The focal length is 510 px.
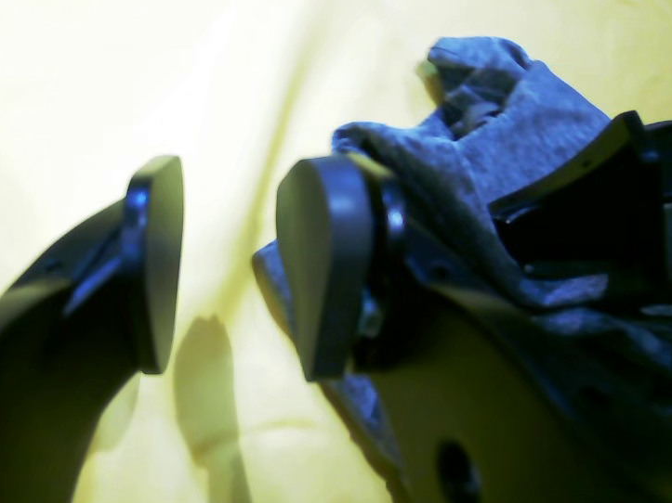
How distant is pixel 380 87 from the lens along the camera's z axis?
0.863ft

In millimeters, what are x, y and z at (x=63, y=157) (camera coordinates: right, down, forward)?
(-99, -34, 171)

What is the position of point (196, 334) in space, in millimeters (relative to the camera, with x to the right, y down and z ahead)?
(-51, 30, 180)

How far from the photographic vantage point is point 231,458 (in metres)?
0.174

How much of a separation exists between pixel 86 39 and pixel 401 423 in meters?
0.186

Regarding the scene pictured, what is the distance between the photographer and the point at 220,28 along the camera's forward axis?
223 mm

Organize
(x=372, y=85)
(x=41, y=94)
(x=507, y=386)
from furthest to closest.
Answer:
(x=372, y=85), (x=41, y=94), (x=507, y=386)

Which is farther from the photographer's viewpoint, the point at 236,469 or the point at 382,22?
the point at 382,22

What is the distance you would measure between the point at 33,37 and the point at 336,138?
13.3 cm

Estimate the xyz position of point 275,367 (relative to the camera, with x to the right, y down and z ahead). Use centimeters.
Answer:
(-2.4, 4.4, 19.2)

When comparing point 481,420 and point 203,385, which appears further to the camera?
point 203,385

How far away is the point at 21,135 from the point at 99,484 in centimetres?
12.2

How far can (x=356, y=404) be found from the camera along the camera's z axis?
19.5 cm

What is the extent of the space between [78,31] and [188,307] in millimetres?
120

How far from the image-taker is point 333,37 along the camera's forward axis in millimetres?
256

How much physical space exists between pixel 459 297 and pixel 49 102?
169 mm

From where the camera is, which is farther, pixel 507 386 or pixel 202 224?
pixel 202 224

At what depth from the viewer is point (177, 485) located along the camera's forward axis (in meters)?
0.162

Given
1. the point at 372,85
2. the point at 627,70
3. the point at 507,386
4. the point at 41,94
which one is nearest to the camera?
the point at 507,386

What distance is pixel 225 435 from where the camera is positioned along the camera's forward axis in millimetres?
175

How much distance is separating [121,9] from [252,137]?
78 millimetres

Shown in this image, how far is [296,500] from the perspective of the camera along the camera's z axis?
18.2 centimetres

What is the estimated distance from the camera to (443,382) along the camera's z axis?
0.082 metres
